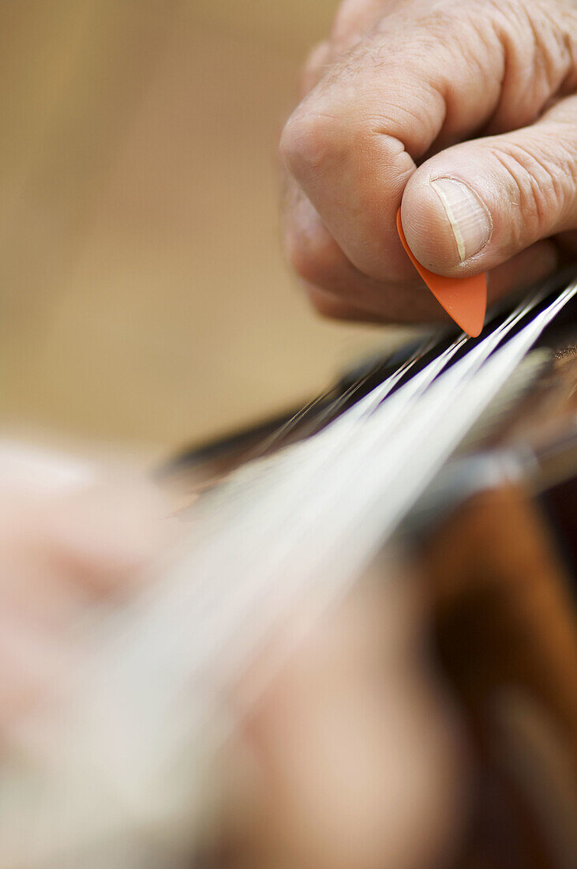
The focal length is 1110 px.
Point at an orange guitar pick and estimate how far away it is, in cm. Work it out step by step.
Location: (455, 292)
Endpoints: (396, 212), (483, 323)
Span in pixels = √((483 - 396)² + (323 - 212)²) = 141 px
Real span ≈ 2.5 cm
Distance from the camera = focal length · real span / span in pixels = 1110 · 2.5 / 141 = 19.7 cm
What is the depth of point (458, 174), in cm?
18.8
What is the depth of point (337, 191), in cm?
20.3
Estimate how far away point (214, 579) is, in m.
0.146
